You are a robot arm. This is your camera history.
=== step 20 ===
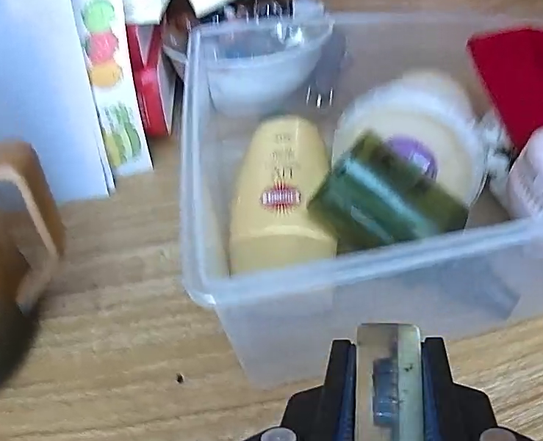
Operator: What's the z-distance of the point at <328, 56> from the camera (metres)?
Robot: 0.240m
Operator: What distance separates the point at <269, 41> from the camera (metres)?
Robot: 0.227m
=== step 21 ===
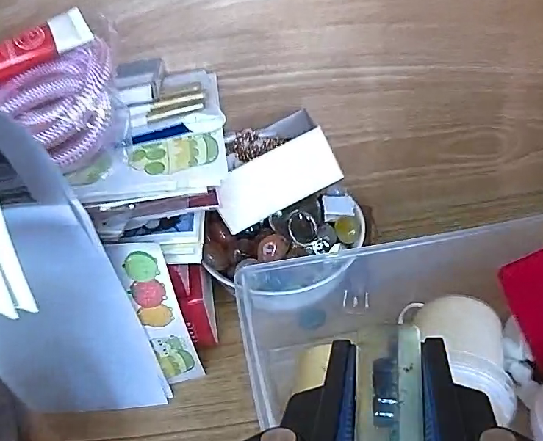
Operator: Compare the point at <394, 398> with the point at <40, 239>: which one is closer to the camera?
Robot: The point at <394, 398>
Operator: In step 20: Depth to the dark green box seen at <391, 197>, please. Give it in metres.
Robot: 0.161m
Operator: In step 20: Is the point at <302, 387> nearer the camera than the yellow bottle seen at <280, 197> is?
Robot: Yes
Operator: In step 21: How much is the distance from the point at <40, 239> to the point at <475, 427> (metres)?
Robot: 0.174m
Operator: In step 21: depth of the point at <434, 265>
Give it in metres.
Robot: 0.253m
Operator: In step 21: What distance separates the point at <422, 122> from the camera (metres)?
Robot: 0.321m
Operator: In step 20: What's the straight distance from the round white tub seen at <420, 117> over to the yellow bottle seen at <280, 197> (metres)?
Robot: 0.068m
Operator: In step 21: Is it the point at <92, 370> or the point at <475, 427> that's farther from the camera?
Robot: The point at <92, 370>
